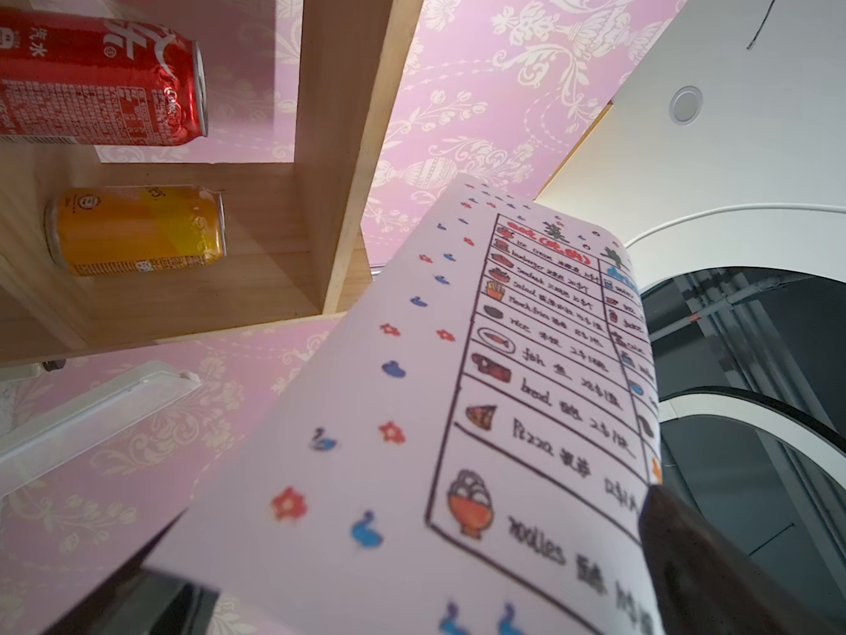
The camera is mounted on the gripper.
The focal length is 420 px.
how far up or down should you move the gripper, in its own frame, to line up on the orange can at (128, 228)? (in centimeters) Down by 3.2 centimeters.
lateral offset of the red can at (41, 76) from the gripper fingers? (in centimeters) Left by 19.9 centimeters.
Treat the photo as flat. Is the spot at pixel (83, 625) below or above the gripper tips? Below.
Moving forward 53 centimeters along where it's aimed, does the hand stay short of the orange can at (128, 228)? No.
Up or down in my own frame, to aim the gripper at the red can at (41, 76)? Up.
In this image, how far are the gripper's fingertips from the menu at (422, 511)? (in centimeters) 0.4 centimeters.
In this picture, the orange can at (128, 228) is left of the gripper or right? Left.
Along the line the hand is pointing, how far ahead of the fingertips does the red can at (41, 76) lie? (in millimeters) 167 millimeters.
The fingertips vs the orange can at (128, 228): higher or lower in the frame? Lower.
